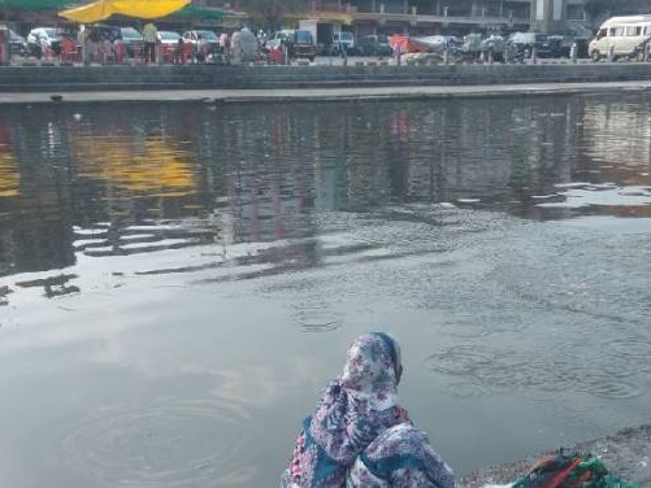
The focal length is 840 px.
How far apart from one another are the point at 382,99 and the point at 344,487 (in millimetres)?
22367

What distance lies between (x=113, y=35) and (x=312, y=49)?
8.06m

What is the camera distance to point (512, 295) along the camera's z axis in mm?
6757

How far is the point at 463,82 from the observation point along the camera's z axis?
1152 inches

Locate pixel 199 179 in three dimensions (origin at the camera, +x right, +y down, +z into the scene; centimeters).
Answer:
(-177, -92, 1218)

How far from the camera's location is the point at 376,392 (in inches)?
125

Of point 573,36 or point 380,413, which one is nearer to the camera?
point 380,413

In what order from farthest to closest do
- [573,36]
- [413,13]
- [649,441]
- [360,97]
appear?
[413,13], [573,36], [360,97], [649,441]

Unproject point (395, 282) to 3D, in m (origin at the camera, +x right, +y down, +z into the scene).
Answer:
(0.61, 0.33, 7.22)

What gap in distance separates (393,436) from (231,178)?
9.42m

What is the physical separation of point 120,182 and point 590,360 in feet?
26.8

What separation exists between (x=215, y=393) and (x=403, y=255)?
333cm

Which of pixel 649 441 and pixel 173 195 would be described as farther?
pixel 173 195

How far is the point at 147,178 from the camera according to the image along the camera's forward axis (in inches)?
483

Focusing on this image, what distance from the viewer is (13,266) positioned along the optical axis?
26.0ft

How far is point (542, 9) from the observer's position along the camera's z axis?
4328 centimetres

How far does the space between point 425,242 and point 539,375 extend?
136 inches

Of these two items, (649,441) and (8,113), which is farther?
(8,113)

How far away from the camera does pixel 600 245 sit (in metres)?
8.17

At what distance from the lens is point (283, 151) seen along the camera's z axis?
585 inches

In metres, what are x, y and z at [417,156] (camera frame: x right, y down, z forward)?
(1.59, -1.50, 14.34)

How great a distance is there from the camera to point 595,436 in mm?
4427

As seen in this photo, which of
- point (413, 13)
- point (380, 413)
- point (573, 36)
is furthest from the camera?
point (413, 13)
